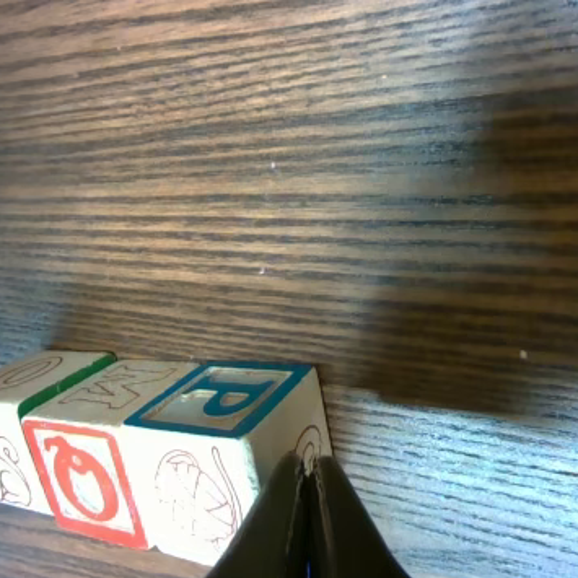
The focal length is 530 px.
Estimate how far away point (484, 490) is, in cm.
10.6
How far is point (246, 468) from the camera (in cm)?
9.4
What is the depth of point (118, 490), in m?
0.110
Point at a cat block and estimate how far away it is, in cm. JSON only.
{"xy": [210, 433], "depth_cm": 9.6}
